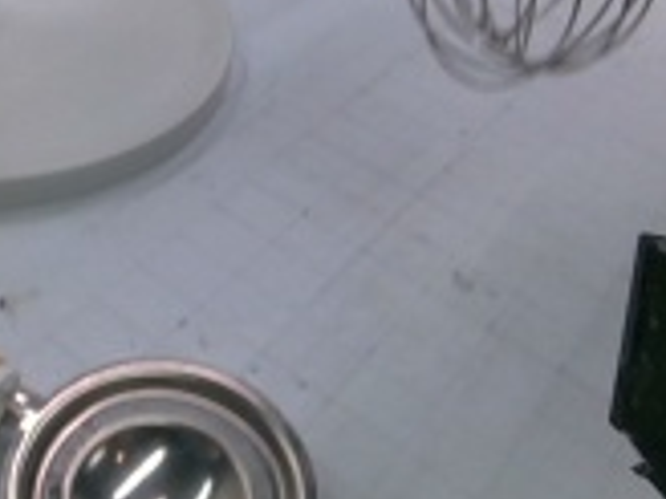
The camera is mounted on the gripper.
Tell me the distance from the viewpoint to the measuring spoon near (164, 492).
Around 20.4 cm.
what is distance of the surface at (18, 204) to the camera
Around 27.1 cm.
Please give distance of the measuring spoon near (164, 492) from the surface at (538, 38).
Around 30.2 cm.
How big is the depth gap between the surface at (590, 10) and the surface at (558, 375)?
Around 18.1 cm.
